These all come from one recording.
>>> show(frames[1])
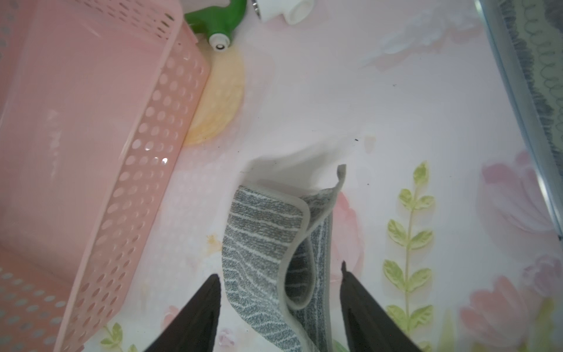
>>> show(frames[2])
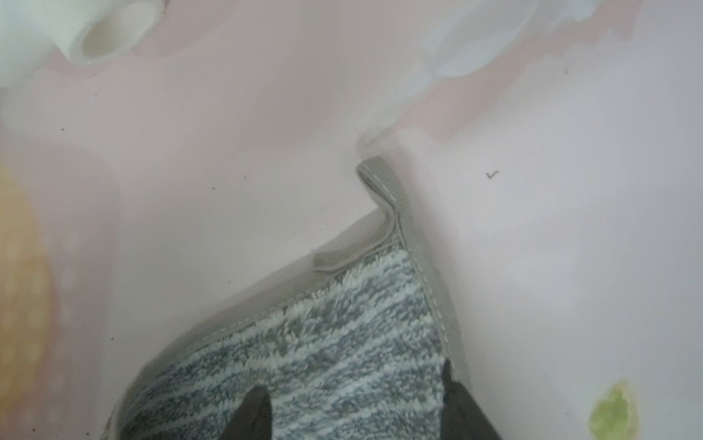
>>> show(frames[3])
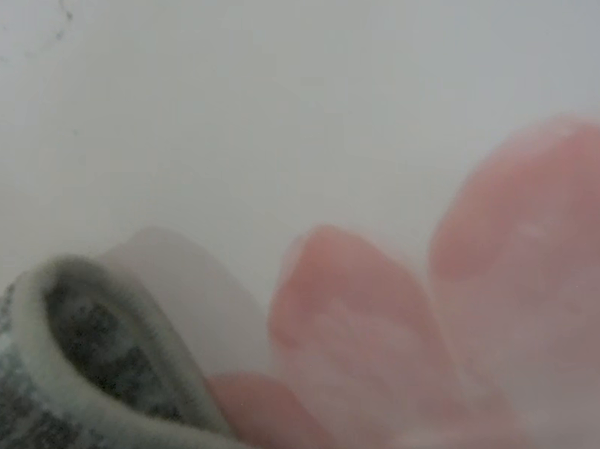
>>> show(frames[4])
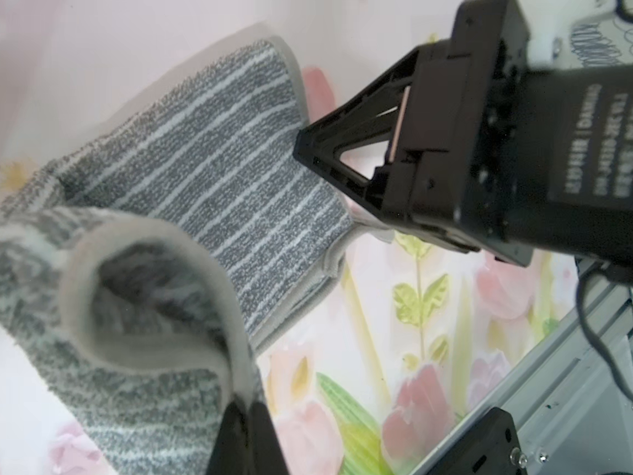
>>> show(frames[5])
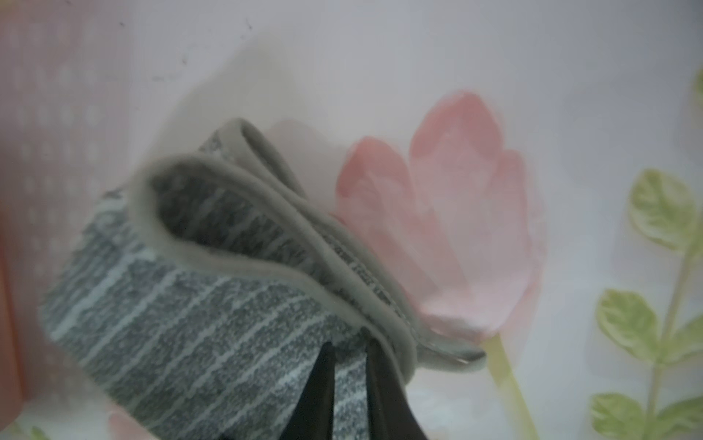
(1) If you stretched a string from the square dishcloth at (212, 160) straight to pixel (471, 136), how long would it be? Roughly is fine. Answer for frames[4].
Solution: Straight line: 11cm.
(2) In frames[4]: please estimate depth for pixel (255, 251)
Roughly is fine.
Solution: Approximately 19cm.
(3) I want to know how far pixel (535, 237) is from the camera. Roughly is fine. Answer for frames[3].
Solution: 7cm.
